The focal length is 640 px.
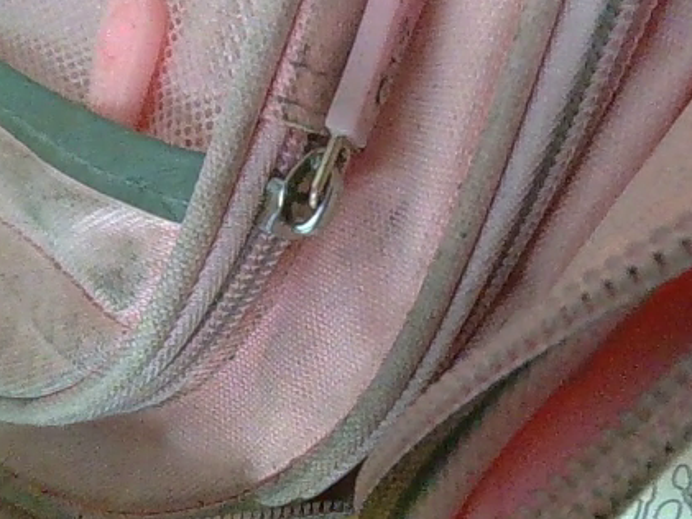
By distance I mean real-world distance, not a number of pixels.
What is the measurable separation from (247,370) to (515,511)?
0.06m

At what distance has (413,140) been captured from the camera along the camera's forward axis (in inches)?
3.38

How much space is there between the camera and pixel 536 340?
0.200 feet

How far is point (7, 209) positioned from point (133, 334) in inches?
1.61

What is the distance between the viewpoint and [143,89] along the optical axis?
0.11 m

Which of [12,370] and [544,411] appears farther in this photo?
[12,370]

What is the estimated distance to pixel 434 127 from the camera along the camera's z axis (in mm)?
84

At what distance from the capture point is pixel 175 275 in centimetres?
9.0

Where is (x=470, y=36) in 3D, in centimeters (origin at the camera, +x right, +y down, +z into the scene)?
(1.5, -2.7, 7.9)

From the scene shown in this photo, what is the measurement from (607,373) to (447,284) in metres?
0.03

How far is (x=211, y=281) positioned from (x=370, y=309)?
23 millimetres

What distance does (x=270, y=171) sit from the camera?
87 mm

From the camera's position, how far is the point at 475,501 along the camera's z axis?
0.07 m

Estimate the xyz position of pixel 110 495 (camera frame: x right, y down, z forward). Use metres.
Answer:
(-0.043, 0.043, 0.118)

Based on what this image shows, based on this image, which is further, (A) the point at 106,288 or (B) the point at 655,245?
(A) the point at 106,288

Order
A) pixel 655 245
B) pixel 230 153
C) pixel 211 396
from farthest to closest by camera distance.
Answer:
pixel 211 396, pixel 230 153, pixel 655 245

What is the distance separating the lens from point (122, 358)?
97mm

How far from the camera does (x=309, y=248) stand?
0.315 feet

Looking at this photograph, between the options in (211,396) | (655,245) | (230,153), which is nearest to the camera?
(655,245)

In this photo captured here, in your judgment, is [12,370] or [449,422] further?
[12,370]

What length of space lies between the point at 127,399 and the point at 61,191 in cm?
3.5

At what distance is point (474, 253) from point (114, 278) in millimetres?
54

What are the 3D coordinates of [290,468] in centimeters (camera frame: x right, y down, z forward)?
(-0.9, 3.3, 10.0)
